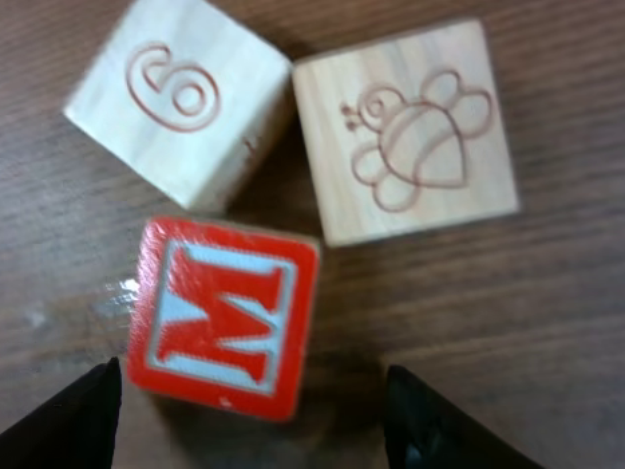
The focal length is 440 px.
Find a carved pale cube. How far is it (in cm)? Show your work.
Position in the image: (182, 101)
Edge pixels: (133, 169), (238, 25)
Span in the image = sqrt((238 - 133)^2 + (169 - 25)^2) = 178 px
True span ≈ 3.0 cm
Distance = focal length * true span / span in the image = 440 * 3.0 / 178 = 7.4 cm
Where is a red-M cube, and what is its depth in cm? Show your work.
Position in the image: (226, 275)
Edge pixels: (206, 403), (234, 226)
Span in the image = sqrt((234 - 206)^2 + (403 - 226)^2) = 179 px
True span ≈ 3.0 cm
Distance = focal length * true span / span in the image = 440 * 3.0 / 179 = 7.4 cm
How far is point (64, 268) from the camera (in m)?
0.110
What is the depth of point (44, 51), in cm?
11.0
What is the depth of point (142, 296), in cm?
7.4
